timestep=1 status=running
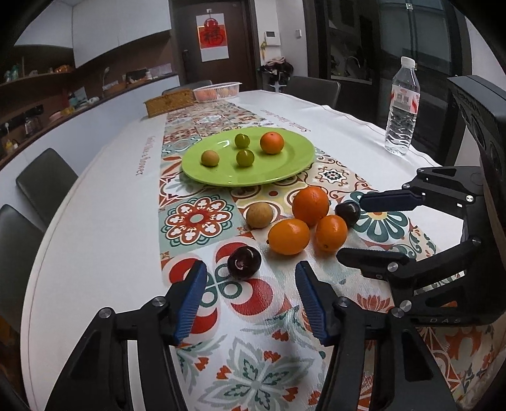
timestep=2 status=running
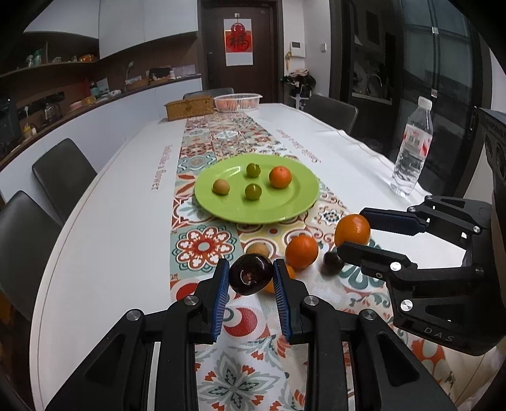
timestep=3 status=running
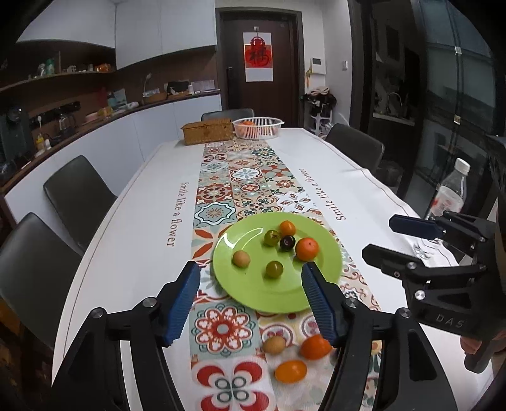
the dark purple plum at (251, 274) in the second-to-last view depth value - 11.2 centimetres
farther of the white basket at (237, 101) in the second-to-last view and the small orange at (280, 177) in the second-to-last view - the white basket
